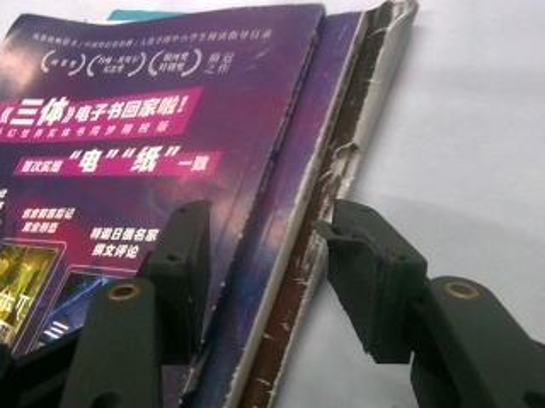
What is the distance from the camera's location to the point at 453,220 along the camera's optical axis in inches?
4.68

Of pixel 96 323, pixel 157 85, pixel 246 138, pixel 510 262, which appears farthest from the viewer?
pixel 157 85

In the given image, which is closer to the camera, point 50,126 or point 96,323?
point 96,323

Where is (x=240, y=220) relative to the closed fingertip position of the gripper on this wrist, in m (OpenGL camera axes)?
(-0.009, 0.001, -0.008)

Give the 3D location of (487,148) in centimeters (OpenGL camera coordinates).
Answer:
(6.8, 1.8, -12.4)

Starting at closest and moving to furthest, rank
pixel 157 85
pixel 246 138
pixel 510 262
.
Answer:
1. pixel 510 262
2. pixel 246 138
3. pixel 157 85

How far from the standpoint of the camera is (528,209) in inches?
4.47

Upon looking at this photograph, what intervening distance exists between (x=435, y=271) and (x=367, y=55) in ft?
0.26

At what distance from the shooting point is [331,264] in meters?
0.11

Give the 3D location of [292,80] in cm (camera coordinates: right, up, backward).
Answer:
(0.7, 4.5, -13.8)

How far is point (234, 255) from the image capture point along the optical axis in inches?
4.61

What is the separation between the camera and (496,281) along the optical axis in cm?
10.9

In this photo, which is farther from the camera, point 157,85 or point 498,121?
point 157,85

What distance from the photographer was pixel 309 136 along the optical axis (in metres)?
0.13

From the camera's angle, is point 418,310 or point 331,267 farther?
point 331,267

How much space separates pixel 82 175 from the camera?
0.15 metres

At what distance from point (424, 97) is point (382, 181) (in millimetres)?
36

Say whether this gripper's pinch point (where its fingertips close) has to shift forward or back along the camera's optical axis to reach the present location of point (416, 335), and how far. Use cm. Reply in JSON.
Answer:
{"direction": "back", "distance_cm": 3.9}

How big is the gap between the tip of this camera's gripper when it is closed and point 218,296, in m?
0.03

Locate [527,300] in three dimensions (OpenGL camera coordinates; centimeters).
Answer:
(6.7, -2.6, -10.5)

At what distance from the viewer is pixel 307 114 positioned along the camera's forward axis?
133 millimetres

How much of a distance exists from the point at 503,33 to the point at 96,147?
164mm

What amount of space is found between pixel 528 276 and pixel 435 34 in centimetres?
9.5

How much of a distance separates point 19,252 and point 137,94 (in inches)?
3.34

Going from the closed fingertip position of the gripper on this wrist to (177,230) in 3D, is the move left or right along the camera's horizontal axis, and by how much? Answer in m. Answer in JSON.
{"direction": "left", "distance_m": 0.020}

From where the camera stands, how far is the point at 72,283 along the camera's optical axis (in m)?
0.13

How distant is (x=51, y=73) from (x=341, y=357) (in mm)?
197
